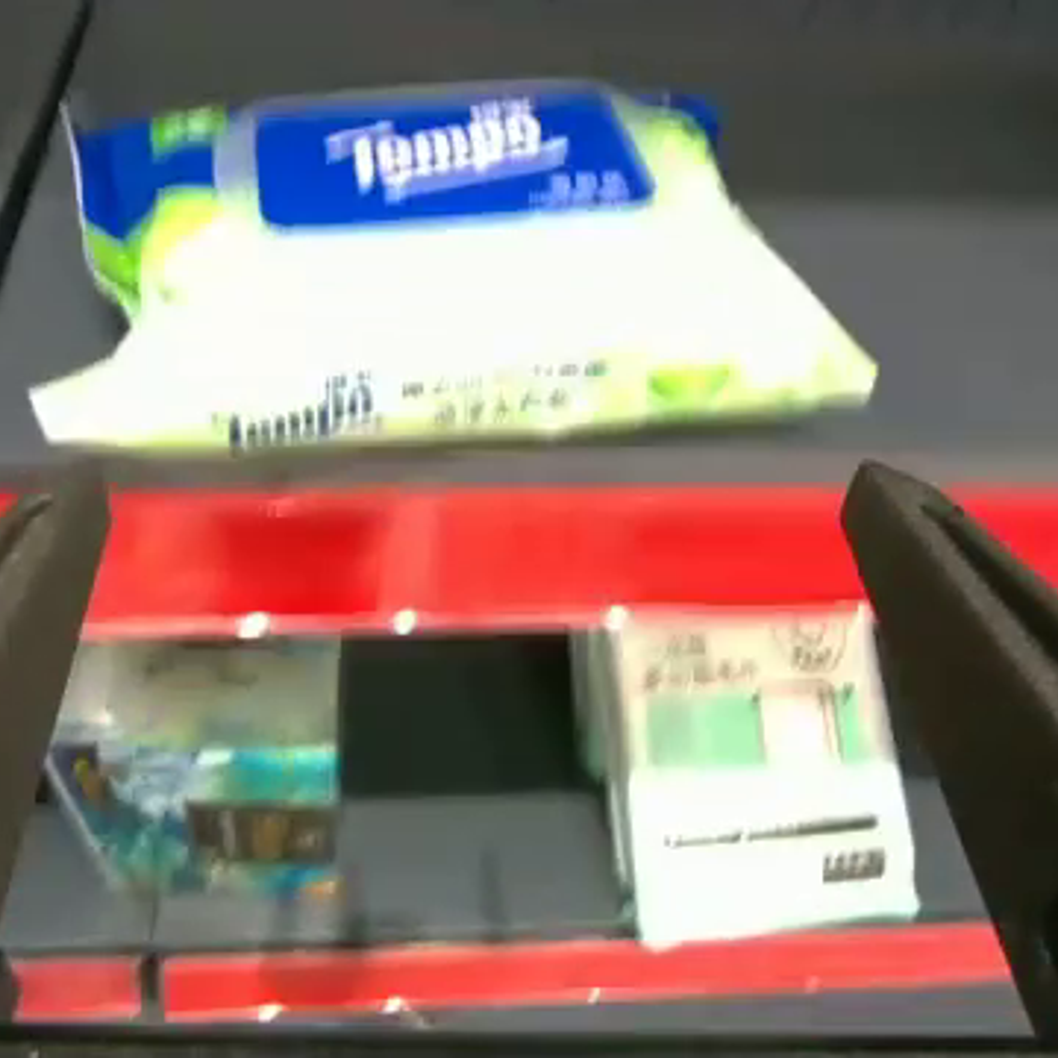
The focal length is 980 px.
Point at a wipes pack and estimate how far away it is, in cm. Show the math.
Position in the image: (409, 263)
Edge pixels: (97, 282), (767, 247)
Size in pixels = sqrt((767 - 97)^2 + (282 - 247)^2) = 671 px
Actual size ≈ 16.9 cm
Depth = focal length * actual size / size in pixels = 980 * 16.9 / 671 = 24.7 cm
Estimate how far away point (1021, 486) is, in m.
0.27
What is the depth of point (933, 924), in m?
0.60
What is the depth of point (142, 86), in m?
0.36
